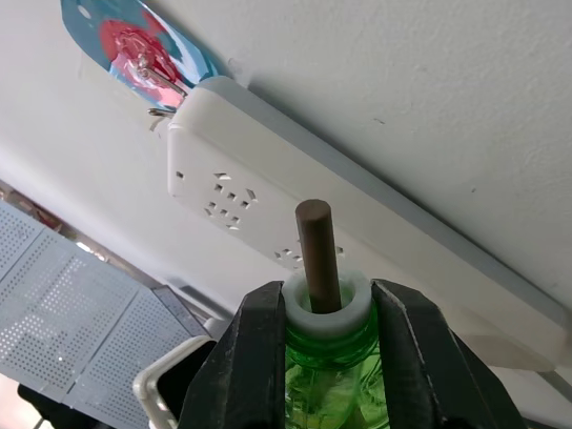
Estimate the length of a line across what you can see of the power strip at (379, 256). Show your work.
Actual size ≈ 17.4 cm
Edges: (173, 119), (548, 369)
Size in pixels = √((548 − 173)² + (369 − 119)²) = 451 px
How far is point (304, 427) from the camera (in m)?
0.10
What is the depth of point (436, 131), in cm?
11.9
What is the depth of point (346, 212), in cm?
14.4
